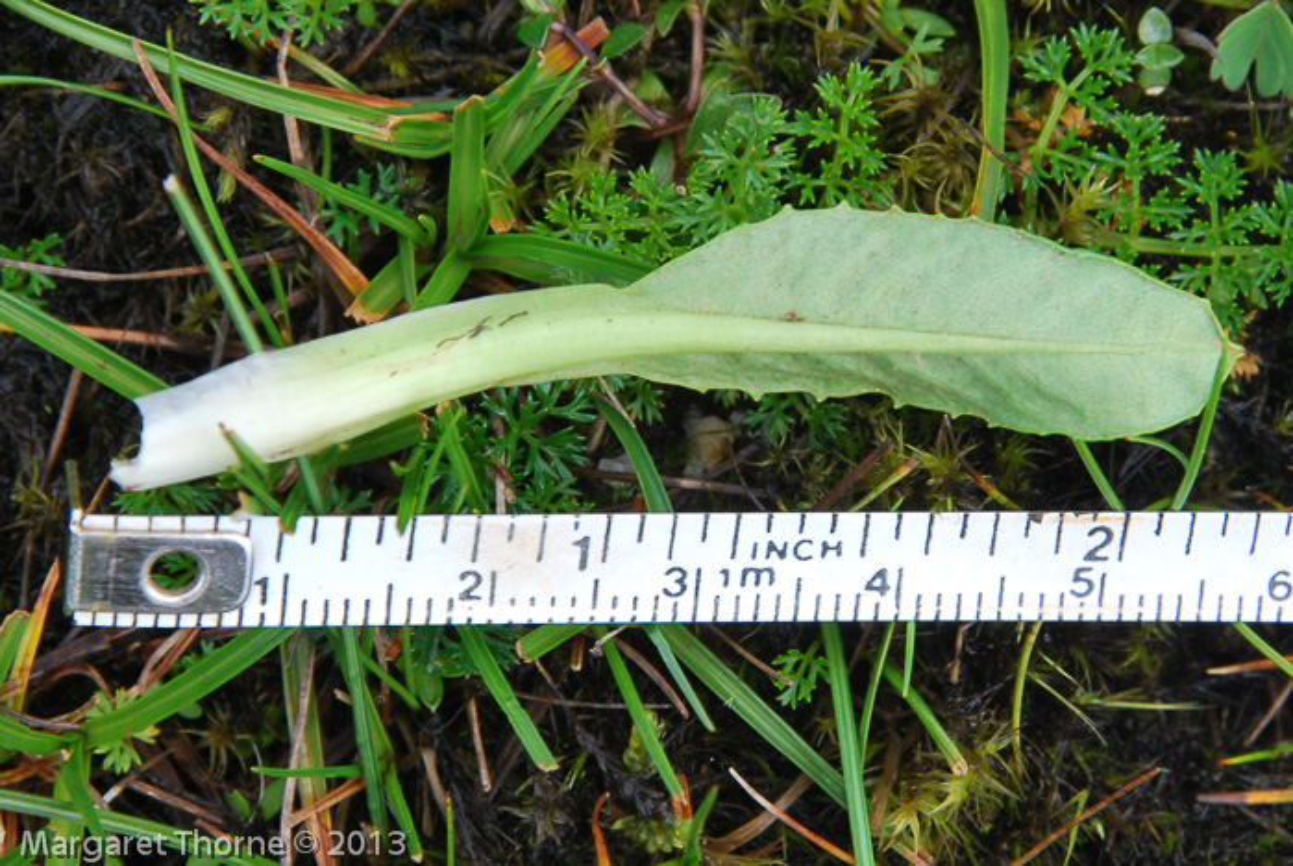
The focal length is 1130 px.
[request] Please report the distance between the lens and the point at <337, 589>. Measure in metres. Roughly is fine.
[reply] ~0.06 m
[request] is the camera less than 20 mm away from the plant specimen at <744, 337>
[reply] No
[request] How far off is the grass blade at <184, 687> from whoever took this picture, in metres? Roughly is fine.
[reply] ~0.06 m
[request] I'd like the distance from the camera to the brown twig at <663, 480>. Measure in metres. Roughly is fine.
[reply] ~0.06 m
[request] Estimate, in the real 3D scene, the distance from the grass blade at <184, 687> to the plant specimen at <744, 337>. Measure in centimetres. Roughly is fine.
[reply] ~3 cm
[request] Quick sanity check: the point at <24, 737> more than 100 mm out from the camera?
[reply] No
